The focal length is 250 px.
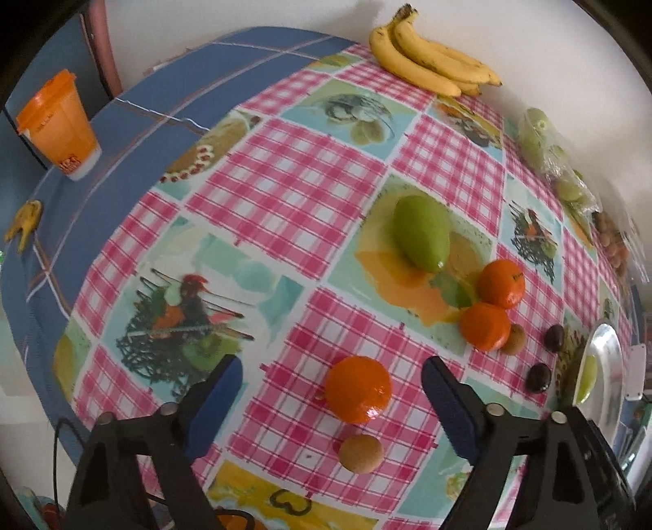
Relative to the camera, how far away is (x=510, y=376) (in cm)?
15.9

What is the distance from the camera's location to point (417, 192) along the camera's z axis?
193 mm

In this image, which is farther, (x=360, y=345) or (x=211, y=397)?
(x=360, y=345)

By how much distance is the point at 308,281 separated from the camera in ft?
0.520

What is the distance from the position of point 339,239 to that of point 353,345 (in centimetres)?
7.2

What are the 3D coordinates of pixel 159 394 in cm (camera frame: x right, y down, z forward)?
(-11.0, 7.0, 12.3)

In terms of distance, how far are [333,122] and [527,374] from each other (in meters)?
0.296

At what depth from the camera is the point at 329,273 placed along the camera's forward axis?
162 millimetres

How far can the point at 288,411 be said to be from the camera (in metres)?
0.134

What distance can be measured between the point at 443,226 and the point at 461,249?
0.154 feet

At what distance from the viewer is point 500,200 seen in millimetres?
212

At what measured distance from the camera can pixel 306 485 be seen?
120 millimetres

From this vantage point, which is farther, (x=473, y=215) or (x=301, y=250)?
(x=473, y=215)

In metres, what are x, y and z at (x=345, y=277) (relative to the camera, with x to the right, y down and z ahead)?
(0.010, -0.006, 0.163)

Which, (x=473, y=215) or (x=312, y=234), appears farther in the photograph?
(x=473, y=215)

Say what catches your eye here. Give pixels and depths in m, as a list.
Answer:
- glossy orange (359, 388): 0.116 m
- small brown round fruit (361, 453): 0.115 m

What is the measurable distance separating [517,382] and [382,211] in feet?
0.608

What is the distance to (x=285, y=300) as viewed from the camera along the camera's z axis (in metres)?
0.153
